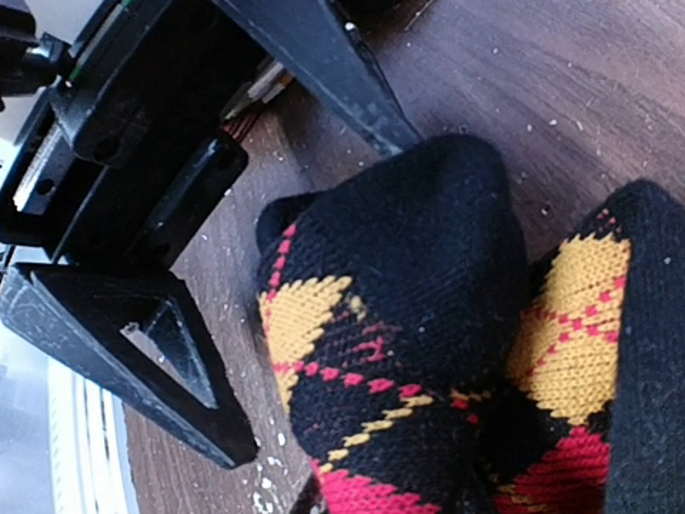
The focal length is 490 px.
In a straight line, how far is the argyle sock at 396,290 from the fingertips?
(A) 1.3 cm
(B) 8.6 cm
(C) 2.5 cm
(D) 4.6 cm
D
